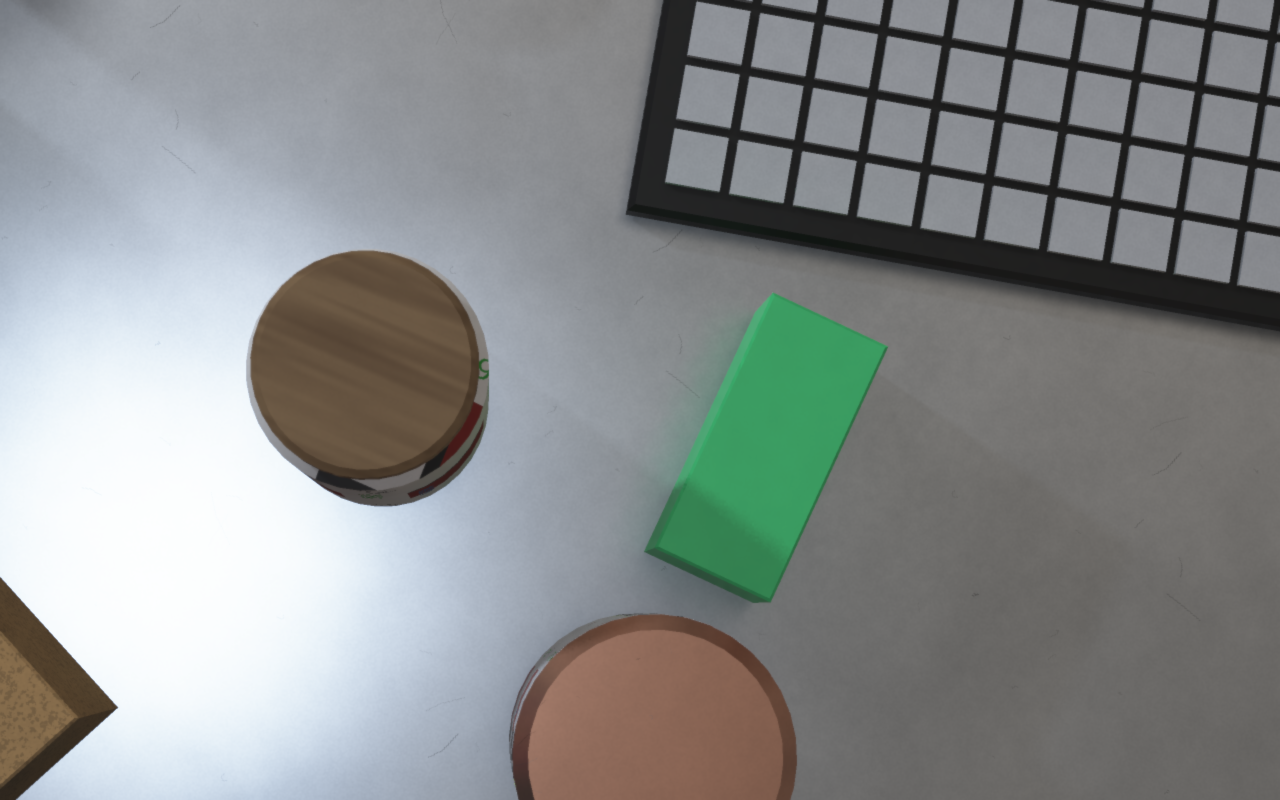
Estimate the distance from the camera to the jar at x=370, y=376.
approximately 76.9 centimeters

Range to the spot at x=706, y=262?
approximately 92.4 centimeters

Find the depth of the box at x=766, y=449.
approximately 86.2 centimeters

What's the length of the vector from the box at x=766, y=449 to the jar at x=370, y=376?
approximately 13.9 centimeters

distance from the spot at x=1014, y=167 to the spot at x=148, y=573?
approximately 28.0 centimeters

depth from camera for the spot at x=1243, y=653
approximately 92.4 centimeters

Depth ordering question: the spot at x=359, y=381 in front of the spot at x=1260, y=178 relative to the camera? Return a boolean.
true

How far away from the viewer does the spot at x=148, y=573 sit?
approximately 91.0 centimeters

